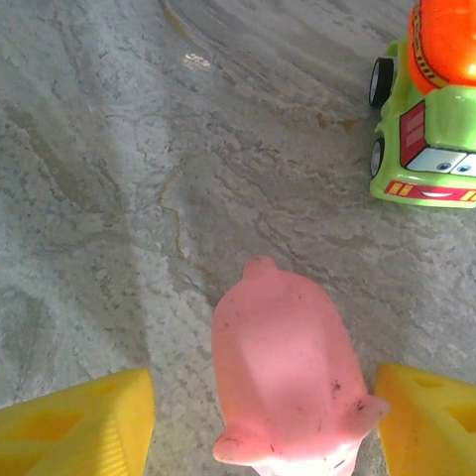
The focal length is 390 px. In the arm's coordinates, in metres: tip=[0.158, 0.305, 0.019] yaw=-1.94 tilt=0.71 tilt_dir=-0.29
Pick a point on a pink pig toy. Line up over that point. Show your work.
Pink pig toy: at (299, 412)
Going straight down, the gripper lands at: (264, 385)
Error right in the image ≈ 0.008 m
Error up in the image ≈ -0.002 m
Image right, in the arm's axes = (cos(yaw), sin(yaw)) = (cos(-1.94), sin(-1.94)) = (-0.361, -0.933)
Image up, in the arm's axes = (-sin(yaw), cos(yaw)) = (0.933, -0.361)
Move = error right × image right + error up × image up = 0.008 × (-0.361, -0.933) + (-0.002) × (0.933, -0.361) = (-0.005, -0.007) m
Goal = tip + move = (0.158, 0.305) + (-0.005, -0.007) = (0.153, 0.298) m
Distance to move = √((-0.005)² + (-0.007)²) = 0.009 m
Already lined up (within 0.02 m)? 0.009 < 0.02, so yes
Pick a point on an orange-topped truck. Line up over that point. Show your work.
Orange-topped truck: at (442, 81)
Going straight down, the gripper lands at: (264, 385)
Error right in the image ≈ 0.042 m
Error up in the image ≈ 0.063 m
Image right, in the arm's axes = (cos(yaw), sin(yaw)) = (cos(-1.94), sin(-1.94)) = (-0.361, -0.933)
Image up, in the arm's axes = (-sin(yaw), cos(yaw)) = (0.933, -0.361)
Move = error right × image right + error up × image up = 0.042 × (-0.361, -0.933) + 0.063 × (0.933, -0.361) = (0.044, -0.062) m
Goal = tip + move = (0.158, 0.305) + (0.044, -0.062) = (0.202, 0.243) m
Distance to move = √(0.044² + (-0.062)²) = 0.076 m
Already lined up (within 0.02 m)? 0.076 ≥ 0.02, so no
